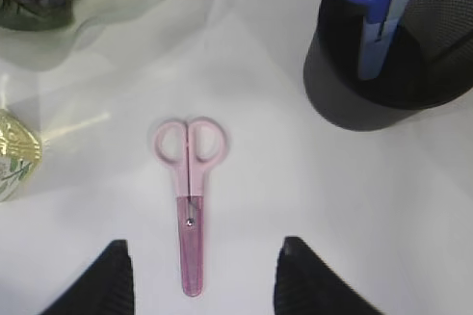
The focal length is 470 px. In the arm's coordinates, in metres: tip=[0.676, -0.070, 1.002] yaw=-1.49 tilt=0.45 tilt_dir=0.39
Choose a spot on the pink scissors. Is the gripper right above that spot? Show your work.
Pink scissors: pixel (189, 219)
Going straight down, the gripper lands at: (239, 189)
Offset right in the image ≈ -0.036 m
Offset up in the image ≈ -0.020 m
Image right, in the arm's axes = (cos(yaw), sin(yaw)) = (cos(-1.49), sin(-1.49)) = (0.081, -0.997)
Image up, in the arm's axes = (-sin(yaw), cos(yaw)) = (0.997, 0.081)
Move = offset right · image right + offset up · image up = -0.036 · (0.081, -0.997) + (-0.020) · (0.997, 0.081) = (-0.023, 0.034) m
Goal = tip + move = (0.676, -0.070) + (-0.023, 0.034) = (0.653, -0.036) m
Length of the move = √((-0.023)² + 0.034²) = 0.041 m
Lined up (within 0.02 m)? 0.041 ≥ 0.02, so no
